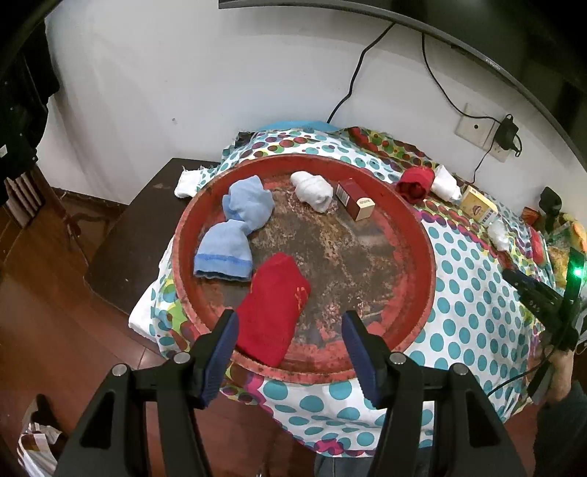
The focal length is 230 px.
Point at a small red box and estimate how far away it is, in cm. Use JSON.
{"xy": [354, 200], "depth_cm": 30.3}
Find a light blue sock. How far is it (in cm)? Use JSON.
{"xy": [235, 231], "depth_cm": 23.9}
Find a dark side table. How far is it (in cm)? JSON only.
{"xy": [139, 228], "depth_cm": 46.9}
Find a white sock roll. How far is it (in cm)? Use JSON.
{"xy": [312, 185], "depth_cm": 30.2}
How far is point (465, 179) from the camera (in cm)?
42.6
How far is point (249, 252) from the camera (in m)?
0.248
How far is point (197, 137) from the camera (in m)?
0.562
